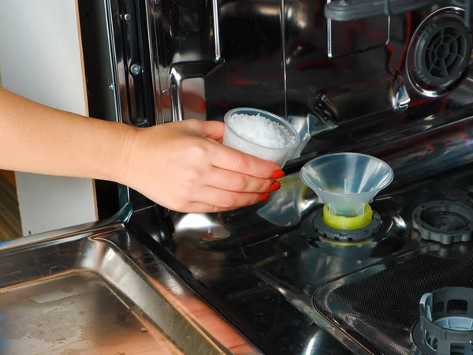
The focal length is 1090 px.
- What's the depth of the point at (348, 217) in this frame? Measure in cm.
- 113.3 cm
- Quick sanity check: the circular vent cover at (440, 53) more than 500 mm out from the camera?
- yes
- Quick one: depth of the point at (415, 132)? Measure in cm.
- 125.0 cm
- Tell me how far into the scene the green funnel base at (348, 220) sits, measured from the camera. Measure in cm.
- 113.0 cm
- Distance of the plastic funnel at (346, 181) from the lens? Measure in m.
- 1.169 m
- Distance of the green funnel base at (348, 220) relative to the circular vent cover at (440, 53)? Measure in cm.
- 24.2 cm
